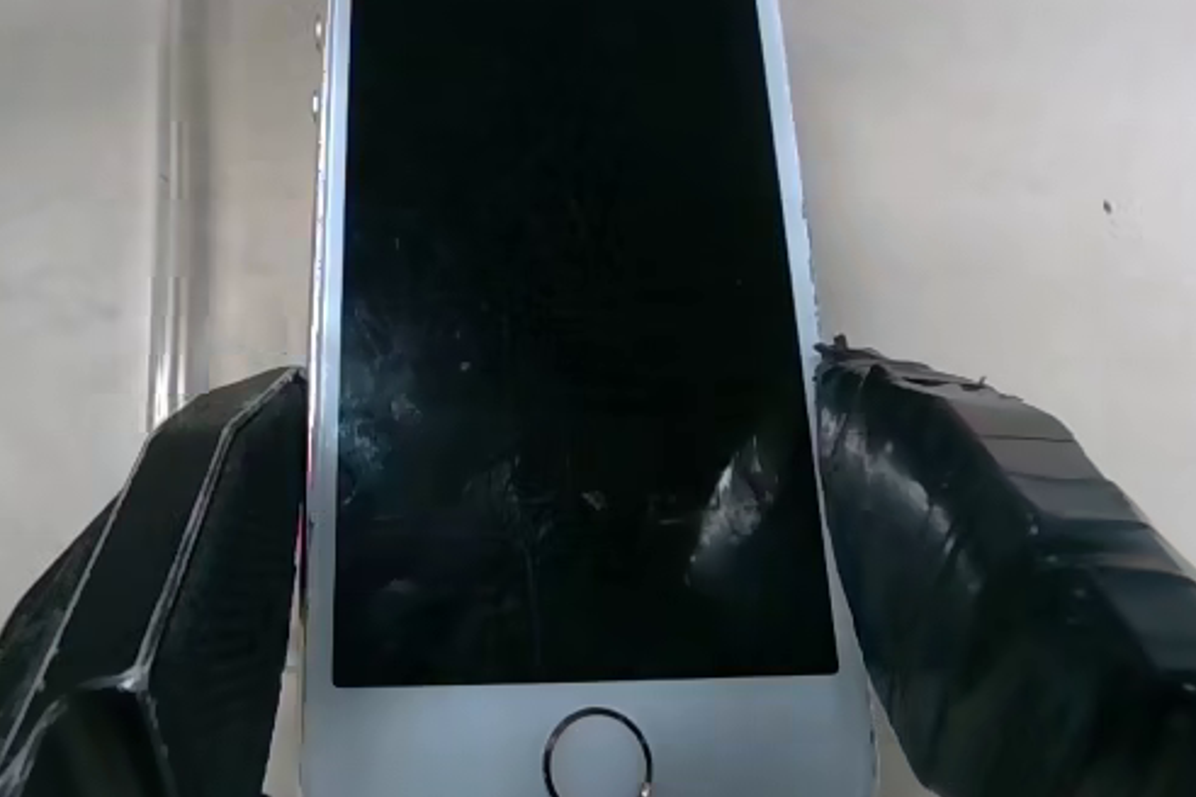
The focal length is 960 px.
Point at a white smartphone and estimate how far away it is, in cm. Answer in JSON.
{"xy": [582, 654], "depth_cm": 9.0}
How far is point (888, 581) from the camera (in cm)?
8.3
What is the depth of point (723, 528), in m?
0.094
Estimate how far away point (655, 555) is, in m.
0.093
